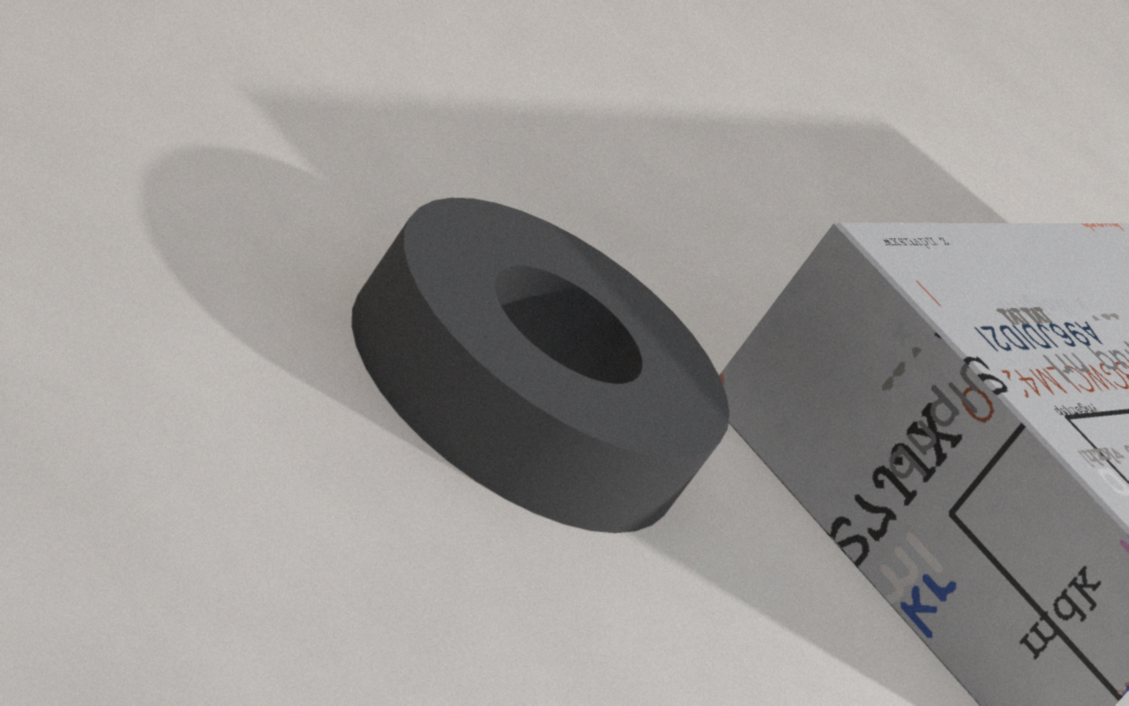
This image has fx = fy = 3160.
> Which sits further from the lens, the surface at (x=253, y=462) or the surface at (x=370, y=188)?
surface at (x=370, y=188)
> If I'm looking through this camera, how far away is the surface at (x=687, y=34)? Measure in meters.
0.783
> Estimate the camera's range to the surface at (x=567, y=336). Measure in meters.
0.599
> Range to the surface at (x=979, y=288)? Measure in meters.
0.626
> Is it more than 0.2 m from the camera to the surface at (x=1021, y=364)? Reply YES or NO.
YES.
> Depth reading at the surface at (x=511, y=161)? Measure in meters.
0.668
